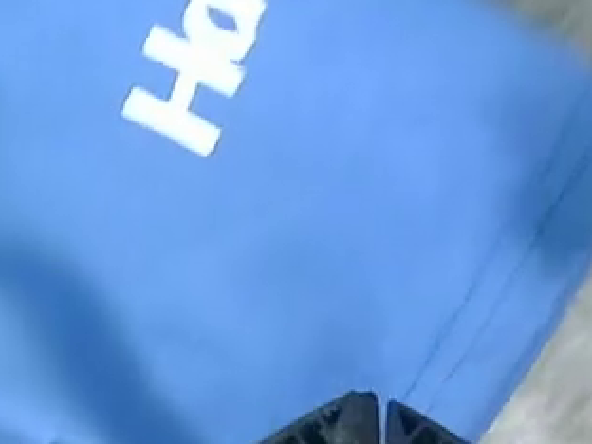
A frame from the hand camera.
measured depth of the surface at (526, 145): 18 centimetres
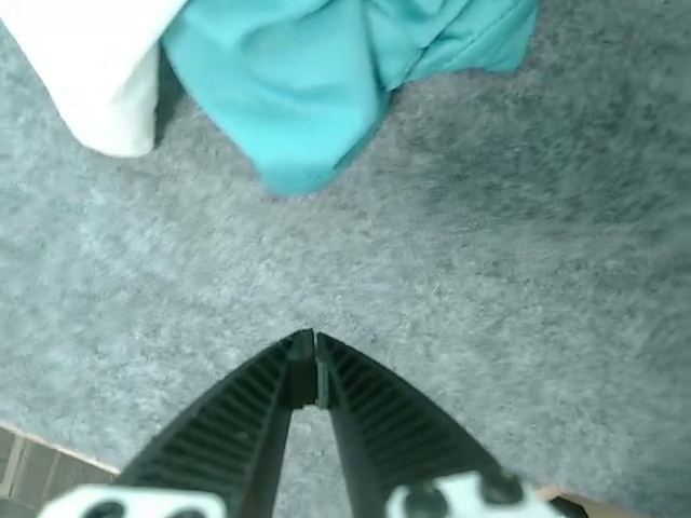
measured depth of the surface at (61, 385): 23 centimetres
